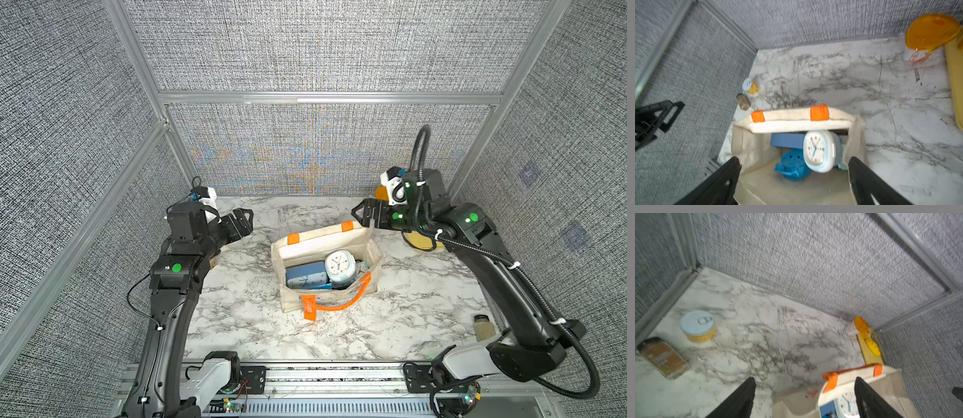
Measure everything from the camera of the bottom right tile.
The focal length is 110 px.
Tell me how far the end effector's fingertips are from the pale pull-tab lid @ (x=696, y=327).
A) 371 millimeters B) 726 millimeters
A)

